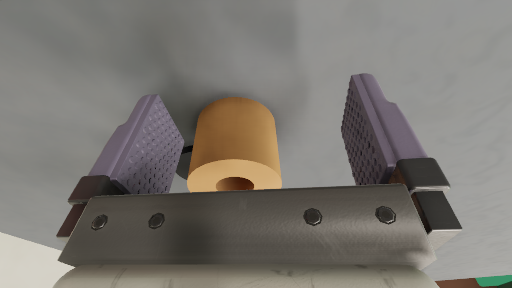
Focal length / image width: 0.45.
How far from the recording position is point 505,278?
2932 millimetres

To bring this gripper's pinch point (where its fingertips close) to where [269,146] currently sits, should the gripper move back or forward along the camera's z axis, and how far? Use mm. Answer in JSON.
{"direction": "forward", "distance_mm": 37}

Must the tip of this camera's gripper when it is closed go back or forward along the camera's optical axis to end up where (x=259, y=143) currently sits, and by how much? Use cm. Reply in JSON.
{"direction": "forward", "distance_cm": 3.1}

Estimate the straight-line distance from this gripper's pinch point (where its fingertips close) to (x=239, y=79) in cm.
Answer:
5.3

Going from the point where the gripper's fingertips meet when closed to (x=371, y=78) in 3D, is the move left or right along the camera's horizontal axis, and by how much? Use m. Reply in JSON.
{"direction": "right", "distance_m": 0.052}

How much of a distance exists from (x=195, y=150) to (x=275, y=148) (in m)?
0.058

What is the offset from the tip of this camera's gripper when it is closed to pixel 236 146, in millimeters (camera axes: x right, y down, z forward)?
(-12, 19, 23)

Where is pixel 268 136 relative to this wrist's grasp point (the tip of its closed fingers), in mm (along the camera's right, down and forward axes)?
(10, 12, 43)

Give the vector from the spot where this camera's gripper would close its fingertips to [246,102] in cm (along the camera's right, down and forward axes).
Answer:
(-0.7, -1.5, 5.2)

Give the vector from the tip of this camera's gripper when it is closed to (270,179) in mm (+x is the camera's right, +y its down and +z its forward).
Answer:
(11, 42, 36)

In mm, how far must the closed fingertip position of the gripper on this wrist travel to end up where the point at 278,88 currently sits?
58

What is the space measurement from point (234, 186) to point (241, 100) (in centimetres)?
6.8

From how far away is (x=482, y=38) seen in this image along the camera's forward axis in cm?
15.4

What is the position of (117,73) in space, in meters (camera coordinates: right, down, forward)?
(-0.097, -0.049, 0.166)

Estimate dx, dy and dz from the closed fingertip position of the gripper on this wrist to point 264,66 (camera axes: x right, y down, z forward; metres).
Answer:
(0.006, -0.037, 0.035)

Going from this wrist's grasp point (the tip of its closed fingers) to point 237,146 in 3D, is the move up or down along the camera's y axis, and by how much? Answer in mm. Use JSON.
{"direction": "down", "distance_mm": 19}

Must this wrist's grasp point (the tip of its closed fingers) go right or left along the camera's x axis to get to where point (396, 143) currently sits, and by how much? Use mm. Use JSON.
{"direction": "right", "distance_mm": 48}

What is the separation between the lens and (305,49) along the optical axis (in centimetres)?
15.6

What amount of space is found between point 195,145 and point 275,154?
0.059m

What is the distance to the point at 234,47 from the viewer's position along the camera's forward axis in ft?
0.504
